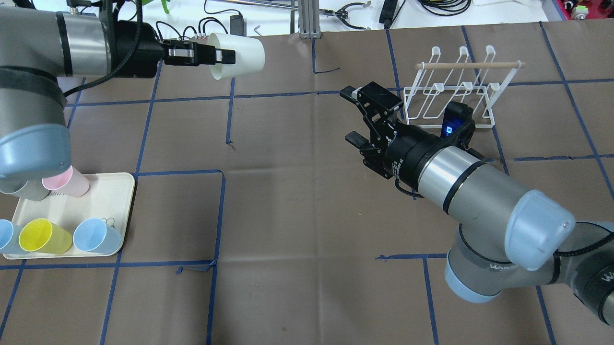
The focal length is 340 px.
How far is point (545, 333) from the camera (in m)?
0.701
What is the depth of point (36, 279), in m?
0.803
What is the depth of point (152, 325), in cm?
74.6
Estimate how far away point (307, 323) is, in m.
0.731
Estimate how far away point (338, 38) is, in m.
1.066
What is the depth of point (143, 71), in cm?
45.6
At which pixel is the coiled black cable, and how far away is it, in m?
(441, 7), 1.204 m
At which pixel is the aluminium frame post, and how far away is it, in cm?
(309, 26), 102.6 cm
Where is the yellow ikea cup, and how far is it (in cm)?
(40, 235), 80.2 cm
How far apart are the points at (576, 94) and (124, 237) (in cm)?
126.9
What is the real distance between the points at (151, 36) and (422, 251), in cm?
68.7
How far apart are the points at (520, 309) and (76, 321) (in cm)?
98.5
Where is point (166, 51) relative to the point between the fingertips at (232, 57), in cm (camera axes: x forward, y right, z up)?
-9.9, -6.8, -2.5
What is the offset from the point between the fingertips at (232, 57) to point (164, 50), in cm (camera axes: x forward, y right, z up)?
-10.0, -7.0, -2.5
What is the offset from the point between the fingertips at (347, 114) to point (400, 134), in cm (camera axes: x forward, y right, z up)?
-10.5, 5.8, -4.5
